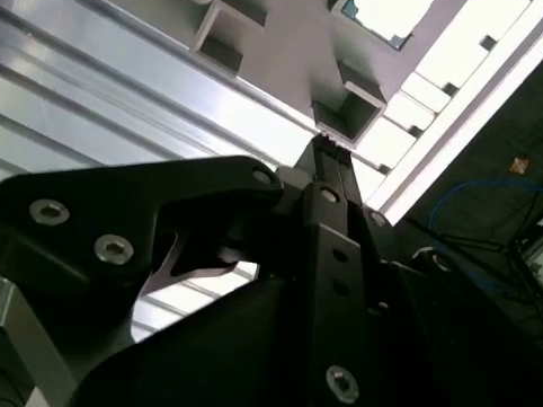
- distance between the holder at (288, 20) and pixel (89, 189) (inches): 9.6
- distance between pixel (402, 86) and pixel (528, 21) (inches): 3.7
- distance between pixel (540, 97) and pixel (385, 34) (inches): 42.8
